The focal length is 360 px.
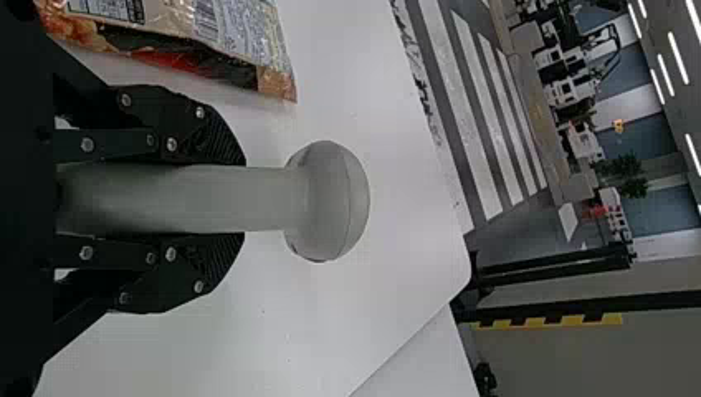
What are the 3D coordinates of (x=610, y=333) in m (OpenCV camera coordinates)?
(1.305, 0.699, 1.823)

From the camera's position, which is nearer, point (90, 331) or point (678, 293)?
point (90, 331)

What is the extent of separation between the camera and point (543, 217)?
486.0 cm

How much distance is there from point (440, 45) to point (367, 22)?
307.6 centimetres

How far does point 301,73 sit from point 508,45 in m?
6.553

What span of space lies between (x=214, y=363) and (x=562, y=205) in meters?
7.151

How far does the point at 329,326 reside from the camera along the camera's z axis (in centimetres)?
32.0

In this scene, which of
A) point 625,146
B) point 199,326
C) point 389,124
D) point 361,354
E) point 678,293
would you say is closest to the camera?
point 199,326

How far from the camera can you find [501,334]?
2.150m

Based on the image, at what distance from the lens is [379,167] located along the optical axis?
455 mm

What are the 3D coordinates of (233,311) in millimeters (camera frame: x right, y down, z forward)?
(-86, 81, 253)

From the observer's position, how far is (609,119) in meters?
12.494

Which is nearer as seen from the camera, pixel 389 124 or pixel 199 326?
pixel 199 326

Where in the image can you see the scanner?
[328, 200]

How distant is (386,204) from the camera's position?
0.445 metres

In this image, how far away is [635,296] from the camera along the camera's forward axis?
1140mm

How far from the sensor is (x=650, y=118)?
11812mm

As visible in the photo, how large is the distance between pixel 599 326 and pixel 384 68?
199.1cm
